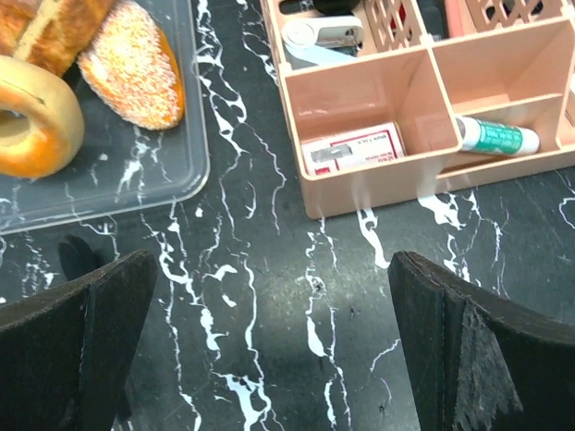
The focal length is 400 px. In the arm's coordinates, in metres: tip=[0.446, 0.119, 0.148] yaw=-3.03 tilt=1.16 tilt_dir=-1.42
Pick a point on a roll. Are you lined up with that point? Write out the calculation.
Roll: pixel (6, 109)
Spot straight below the gripper: (296, 291)
Error right in the picture ≈ -0.173 m
Error up in the picture ≈ 0.107 m
Picture right, in the arm's axes = (cos(yaw), sin(yaw)) = (cos(-3.03), sin(-3.03)) = (-0.994, -0.111)
Picture up, in the arm's axes = (-sin(yaw), cos(yaw)) = (0.111, -0.994)
Move = error right × picture right + error up × picture up = -0.173 × (-0.994, -0.111) + 0.107 × (0.111, -0.994) = (0.184, -0.087) m
New position = tip + move = (0.446, 0.119) + (0.184, -0.087) = (0.630, 0.032) m
Distance to move = √(0.184² + (-0.087)²) = 0.204 m
Lined up (within 0.02 m)? 0.204 ≥ 0.02, so no
